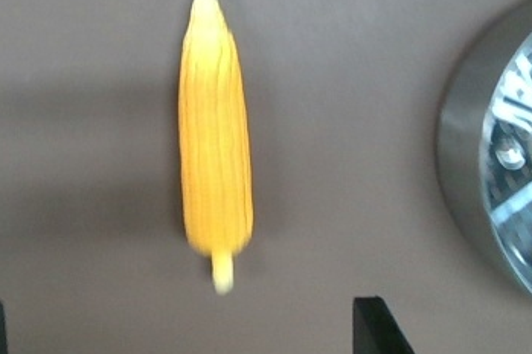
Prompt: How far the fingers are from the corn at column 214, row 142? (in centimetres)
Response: Looks like 23.1 cm.

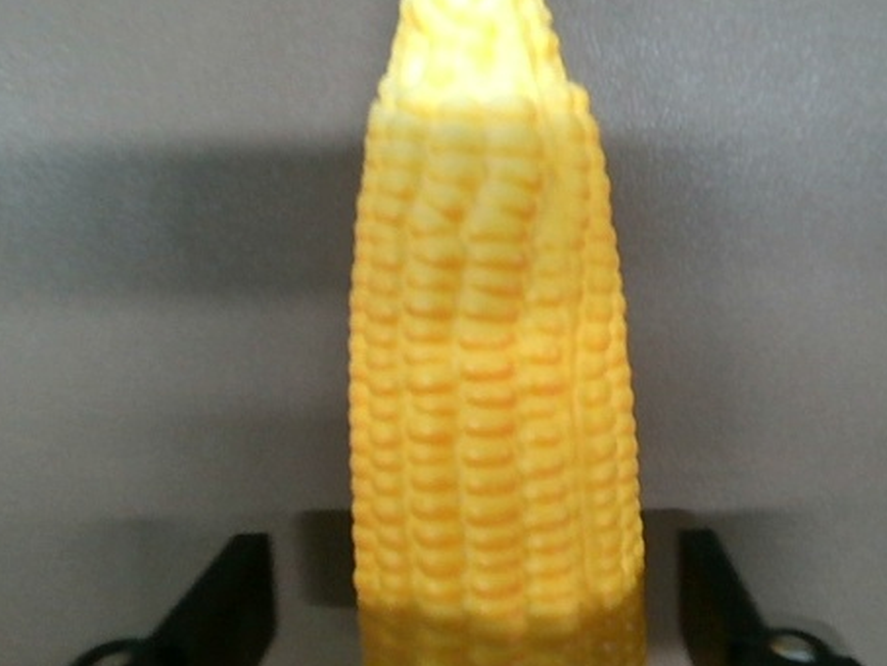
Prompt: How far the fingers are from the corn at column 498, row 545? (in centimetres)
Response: Looks like 5.2 cm.

